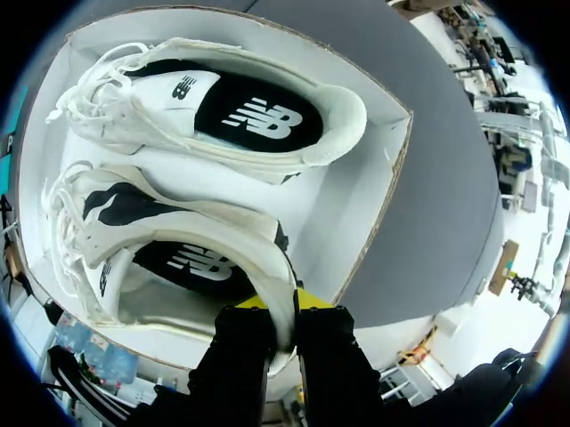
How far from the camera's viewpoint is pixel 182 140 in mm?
90

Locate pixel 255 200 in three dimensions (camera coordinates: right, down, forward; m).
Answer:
(-0.031, -0.018, 0.191)

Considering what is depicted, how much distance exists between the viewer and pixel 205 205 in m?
0.168

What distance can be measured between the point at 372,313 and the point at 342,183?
0.303 meters

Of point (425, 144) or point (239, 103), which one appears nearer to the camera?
point (239, 103)

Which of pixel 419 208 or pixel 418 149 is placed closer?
pixel 418 149

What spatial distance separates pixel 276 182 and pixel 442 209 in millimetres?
359

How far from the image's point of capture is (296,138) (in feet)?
0.463

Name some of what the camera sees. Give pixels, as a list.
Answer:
- shoe (170, 258)

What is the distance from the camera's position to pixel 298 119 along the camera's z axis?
13.6 centimetres

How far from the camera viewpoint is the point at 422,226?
11.35 inches

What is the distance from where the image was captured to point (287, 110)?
0.132 meters

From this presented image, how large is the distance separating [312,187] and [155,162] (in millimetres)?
169

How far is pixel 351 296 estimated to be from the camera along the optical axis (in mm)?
282

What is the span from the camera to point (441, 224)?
1.016 feet

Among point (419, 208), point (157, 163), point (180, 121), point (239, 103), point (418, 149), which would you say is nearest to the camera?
point (180, 121)

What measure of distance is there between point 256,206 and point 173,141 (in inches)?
4.44

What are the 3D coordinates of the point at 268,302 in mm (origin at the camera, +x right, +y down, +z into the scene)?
(-9, 43, 90)
